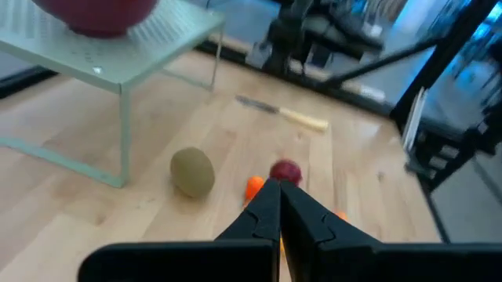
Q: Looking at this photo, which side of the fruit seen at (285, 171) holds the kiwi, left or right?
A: left
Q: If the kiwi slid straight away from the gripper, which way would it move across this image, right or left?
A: left
